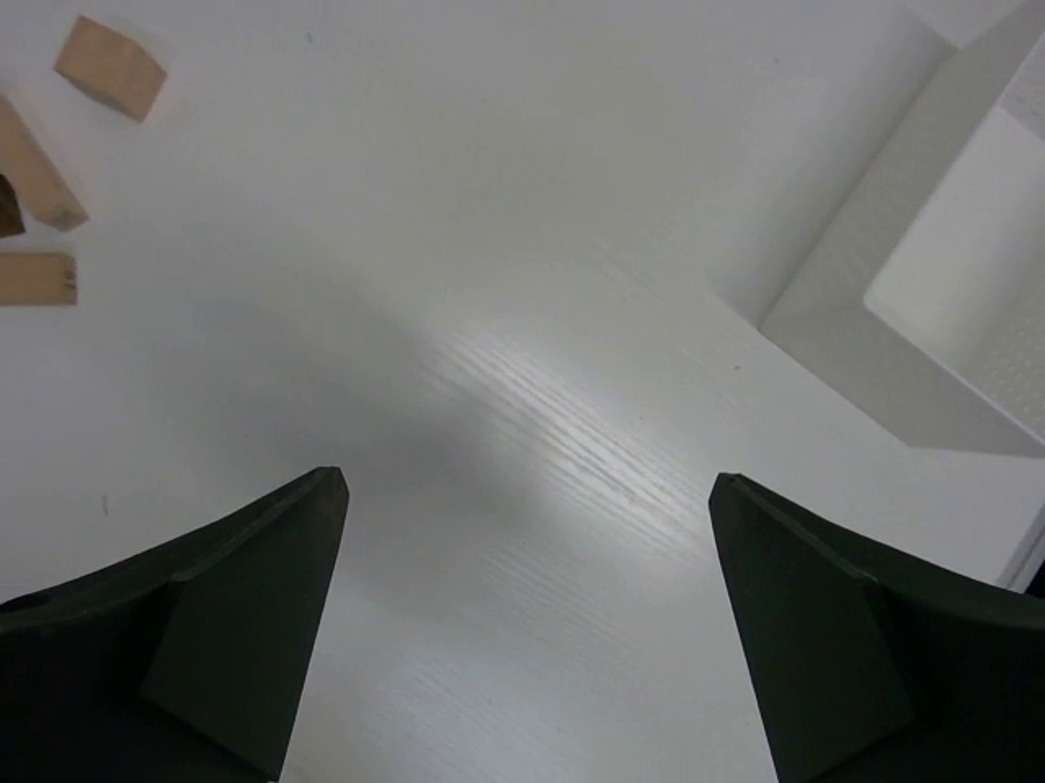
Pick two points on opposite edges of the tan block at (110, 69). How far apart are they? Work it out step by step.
True size: about 3.5 cm
Edge pixels: (95, 100), (126, 37)
Apparent size = sqrt((126 - 95)^2 + (100 - 37)^2) = 70 px
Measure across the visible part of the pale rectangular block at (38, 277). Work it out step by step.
True size: about 2.5 cm
Edge pixels: (38, 253), (38, 304)
Apparent size = 304 - 253 = 51 px
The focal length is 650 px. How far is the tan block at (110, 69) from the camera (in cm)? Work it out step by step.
Depth = focal length * true size / apparent size = 650 * 3.5 / 70 = 32.5 cm
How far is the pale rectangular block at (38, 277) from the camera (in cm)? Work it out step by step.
Depth = focal length * true size / apparent size = 650 * 2.5 / 51 = 31.9 cm
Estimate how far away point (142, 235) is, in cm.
33.2
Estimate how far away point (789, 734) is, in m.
0.108
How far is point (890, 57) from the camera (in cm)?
37.1
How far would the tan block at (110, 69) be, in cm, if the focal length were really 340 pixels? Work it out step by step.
Depth = focal length * true size / apparent size = 340 * 3.5 / 70 = 17.0 cm
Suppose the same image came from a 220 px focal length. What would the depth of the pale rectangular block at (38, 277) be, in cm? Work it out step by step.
Depth = focal length * true size / apparent size = 220 * 2.5 / 51 = 10.8 cm
